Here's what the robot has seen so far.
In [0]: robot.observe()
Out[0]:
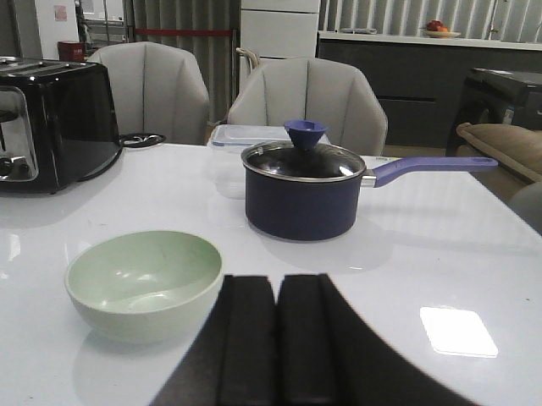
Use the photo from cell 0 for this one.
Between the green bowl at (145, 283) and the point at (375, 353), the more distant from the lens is the green bowl at (145, 283).
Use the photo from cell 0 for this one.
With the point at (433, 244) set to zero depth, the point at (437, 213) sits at 4 in.
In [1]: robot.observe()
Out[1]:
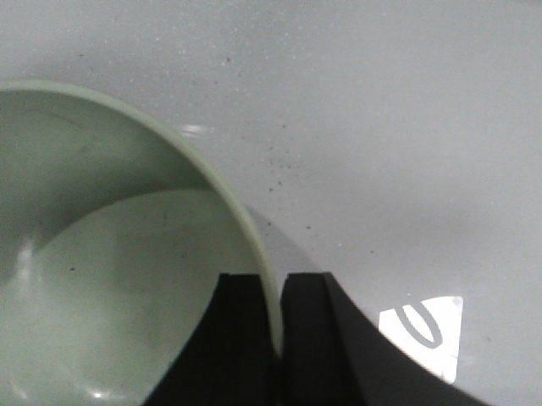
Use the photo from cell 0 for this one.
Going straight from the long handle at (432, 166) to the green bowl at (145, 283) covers 16 in.
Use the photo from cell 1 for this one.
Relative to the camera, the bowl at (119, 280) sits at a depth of 6 in.
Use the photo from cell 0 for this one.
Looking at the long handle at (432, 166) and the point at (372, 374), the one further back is the long handle at (432, 166).
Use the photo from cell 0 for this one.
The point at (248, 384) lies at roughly 3 in from the camera.
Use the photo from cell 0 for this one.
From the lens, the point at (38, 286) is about 17 in away.
